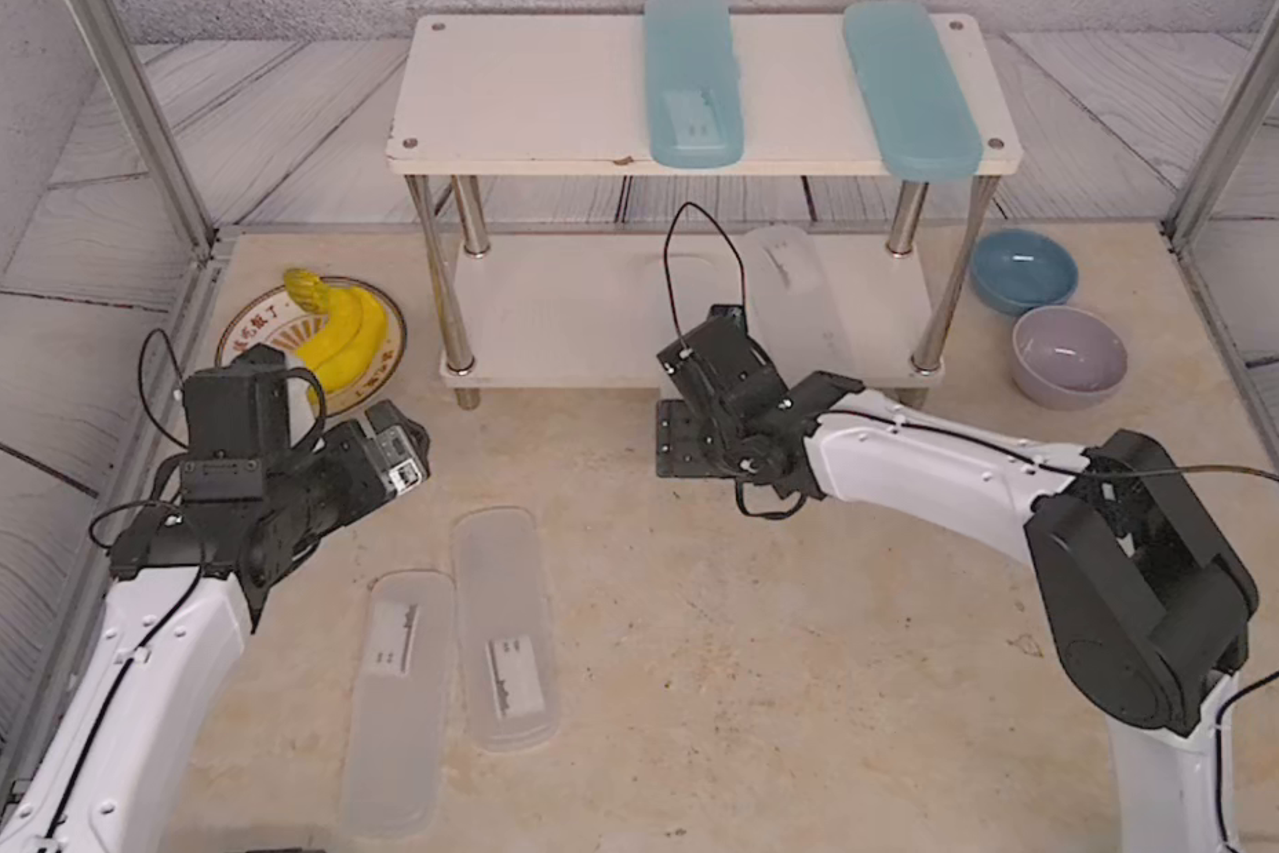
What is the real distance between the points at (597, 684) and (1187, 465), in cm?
61.7
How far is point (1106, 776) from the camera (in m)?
0.84
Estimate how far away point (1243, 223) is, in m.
1.18
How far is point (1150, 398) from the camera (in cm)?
108.1
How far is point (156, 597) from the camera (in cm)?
53.5
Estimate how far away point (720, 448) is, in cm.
79.9
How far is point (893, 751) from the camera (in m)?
0.85
